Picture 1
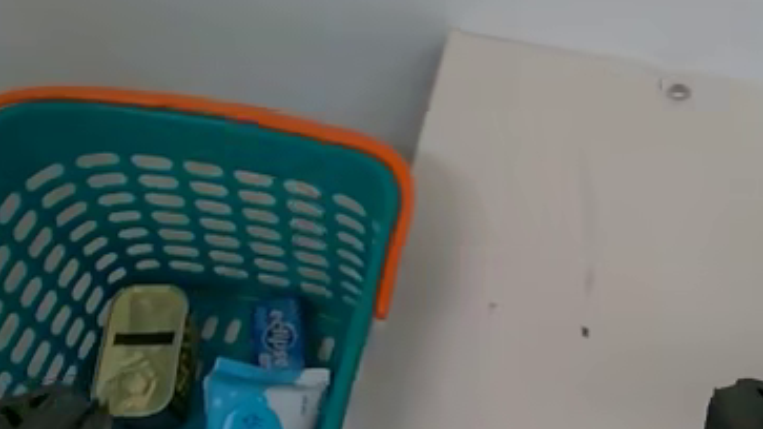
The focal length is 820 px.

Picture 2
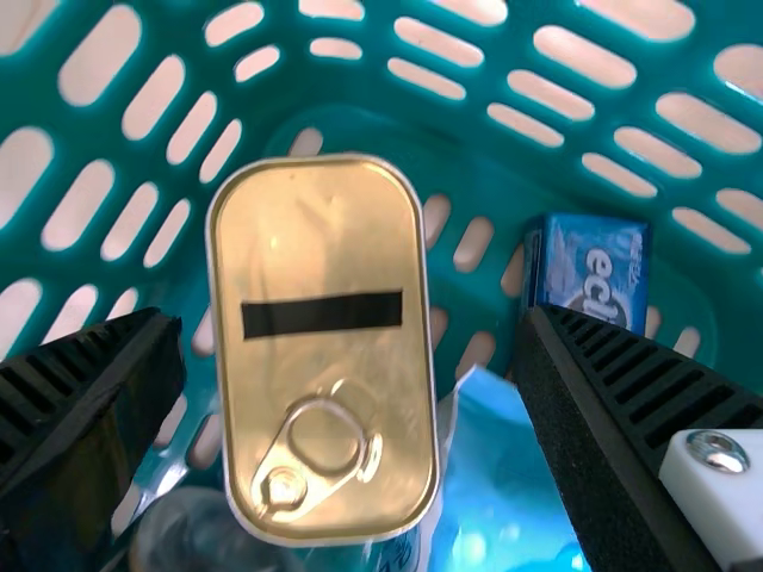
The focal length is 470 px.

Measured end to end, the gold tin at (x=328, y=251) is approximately 0.102 metres.
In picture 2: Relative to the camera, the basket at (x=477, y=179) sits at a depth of 0.172 metres.
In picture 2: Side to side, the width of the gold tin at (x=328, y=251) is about 0.056 metres.
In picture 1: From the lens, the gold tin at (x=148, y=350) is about 0.573 metres away.
